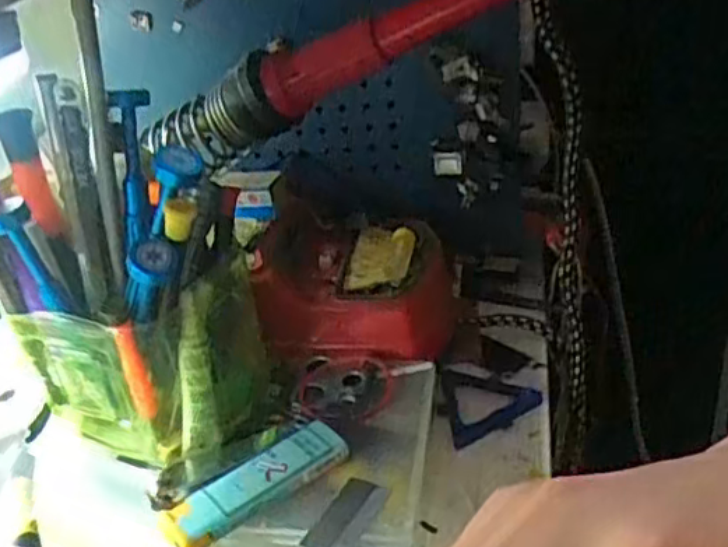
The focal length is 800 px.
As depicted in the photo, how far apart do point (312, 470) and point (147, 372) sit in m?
0.07

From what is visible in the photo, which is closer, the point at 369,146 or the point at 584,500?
the point at 584,500

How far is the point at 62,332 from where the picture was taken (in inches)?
12.03

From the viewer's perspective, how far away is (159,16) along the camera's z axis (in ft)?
1.38

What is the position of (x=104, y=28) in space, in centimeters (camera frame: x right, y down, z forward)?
(-13.9, -13.0, 42.8)

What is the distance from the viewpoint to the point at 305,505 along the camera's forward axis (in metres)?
0.30

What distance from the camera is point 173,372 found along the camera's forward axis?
31.1cm

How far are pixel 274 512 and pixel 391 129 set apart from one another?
0.21 m

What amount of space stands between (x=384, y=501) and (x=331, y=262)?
5.56 inches

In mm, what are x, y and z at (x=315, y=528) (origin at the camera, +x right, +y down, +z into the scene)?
(-18, 95, 297)

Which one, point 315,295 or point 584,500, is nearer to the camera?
point 584,500

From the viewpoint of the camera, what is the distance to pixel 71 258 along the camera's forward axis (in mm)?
315

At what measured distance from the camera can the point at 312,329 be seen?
38.0 cm

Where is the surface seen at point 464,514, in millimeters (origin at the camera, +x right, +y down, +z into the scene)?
(43, 102, 337)

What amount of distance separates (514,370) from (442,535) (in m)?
0.11

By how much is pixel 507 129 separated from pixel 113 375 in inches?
8.74

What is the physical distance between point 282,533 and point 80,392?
0.10m

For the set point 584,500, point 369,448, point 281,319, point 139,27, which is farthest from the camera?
point 139,27

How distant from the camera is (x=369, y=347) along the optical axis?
0.38 metres

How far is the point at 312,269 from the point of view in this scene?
1.320 ft

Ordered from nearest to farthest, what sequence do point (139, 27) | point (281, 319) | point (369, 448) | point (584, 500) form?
point (584, 500) → point (369, 448) → point (281, 319) → point (139, 27)

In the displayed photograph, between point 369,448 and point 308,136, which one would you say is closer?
point 369,448

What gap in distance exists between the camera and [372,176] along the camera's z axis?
438mm
